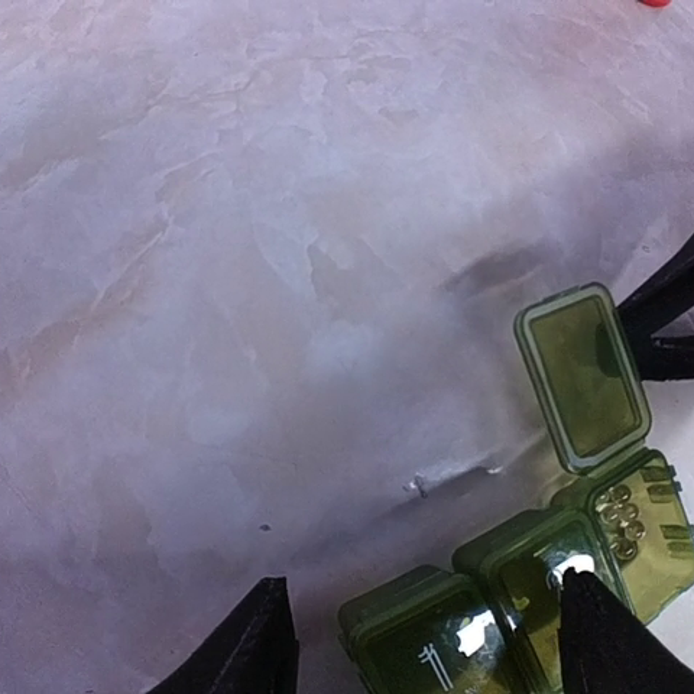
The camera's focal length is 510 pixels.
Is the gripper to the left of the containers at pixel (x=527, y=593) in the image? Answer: yes
